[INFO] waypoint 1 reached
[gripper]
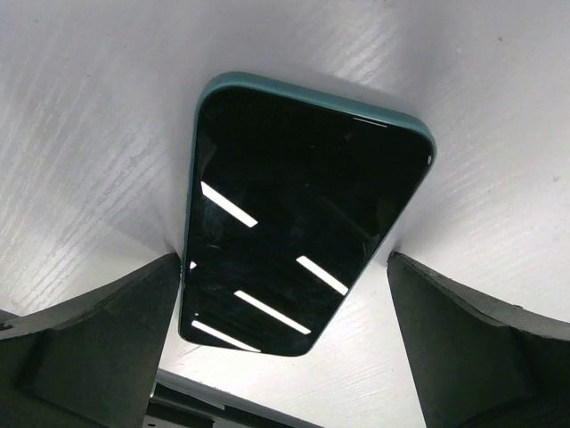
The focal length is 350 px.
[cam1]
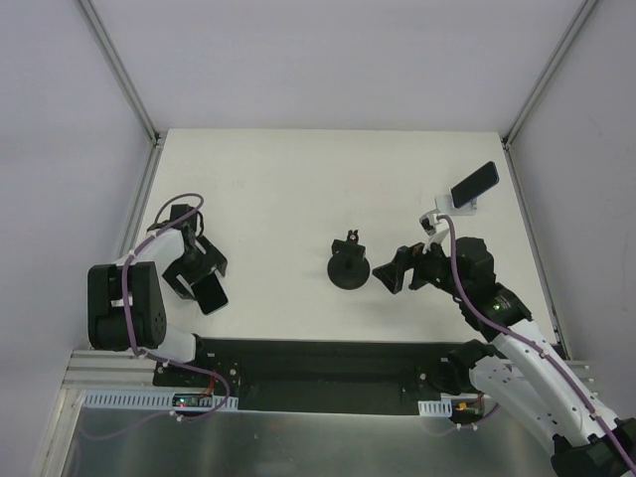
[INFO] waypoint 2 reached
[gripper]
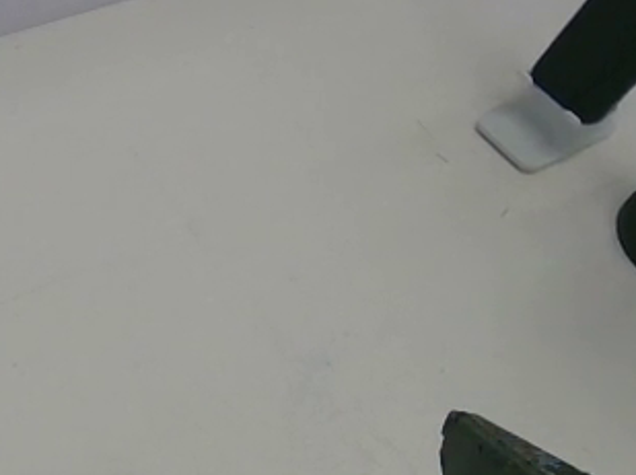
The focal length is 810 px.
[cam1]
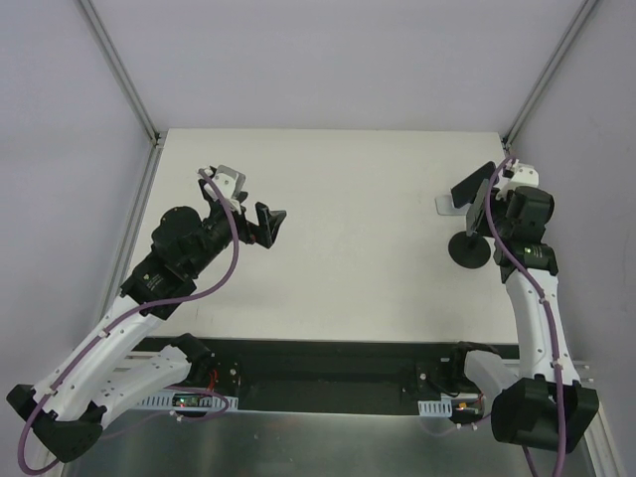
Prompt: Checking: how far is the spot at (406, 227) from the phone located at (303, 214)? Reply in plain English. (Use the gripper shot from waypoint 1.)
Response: About 0.042 m, straight-line.

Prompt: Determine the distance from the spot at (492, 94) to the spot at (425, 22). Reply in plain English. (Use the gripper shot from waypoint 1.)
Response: That's roughly 0.029 m.

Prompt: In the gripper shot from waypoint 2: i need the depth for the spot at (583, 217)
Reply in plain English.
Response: Estimated at 0.662 m.

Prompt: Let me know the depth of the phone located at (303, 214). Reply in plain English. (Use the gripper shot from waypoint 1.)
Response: Depth: 0.116 m.

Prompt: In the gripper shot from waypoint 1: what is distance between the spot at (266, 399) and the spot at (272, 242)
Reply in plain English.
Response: Roughly 0.175 m in a straight line.

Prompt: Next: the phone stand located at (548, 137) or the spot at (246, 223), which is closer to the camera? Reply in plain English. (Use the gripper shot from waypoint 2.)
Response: That's the spot at (246, 223).

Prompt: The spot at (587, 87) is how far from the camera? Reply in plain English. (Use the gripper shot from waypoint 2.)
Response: Looks like 0.655 m.

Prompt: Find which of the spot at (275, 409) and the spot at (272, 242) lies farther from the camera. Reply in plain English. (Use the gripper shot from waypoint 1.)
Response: The spot at (275, 409) sits farther back.

